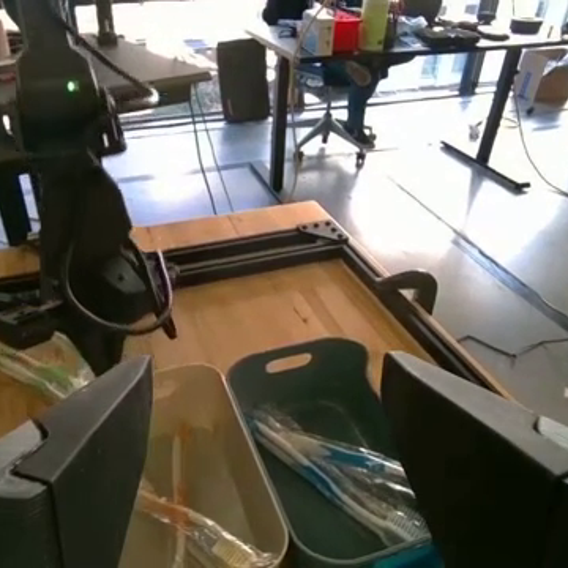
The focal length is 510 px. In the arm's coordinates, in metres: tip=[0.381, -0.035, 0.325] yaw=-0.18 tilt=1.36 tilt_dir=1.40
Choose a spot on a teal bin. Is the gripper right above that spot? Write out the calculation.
Teal bin: pixel (306, 377)
Where the gripper would land: below the picture
Gap right in the picture ≈ 0.056 m
Gap up in the picture ≈ 0.296 m
Picture right, in the arm's axes = (cos(yaw), sin(yaw)) = (cos(-0.18), sin(-0.18)) = (0.984, -0.179)
Picture up, in the arm's axes = (-sin(yaw), cos(yaw)) = (0.179, 0.984)
Move = gap right × picture right + gap up × picture up = 0.056 × (0.984, -0.179) + 0.296 × (0.179, 0.984) = (0.108, 0.281) m
Target = tip + move = (0.381, -0.035) + (0.108, 0.281) = (0.489, 0.246) m
Distance to move = √(0.108² + 0.281²) = 0.301 m
Lined up (within 0.02 m)? 0.301 ≥ 0.02, so no
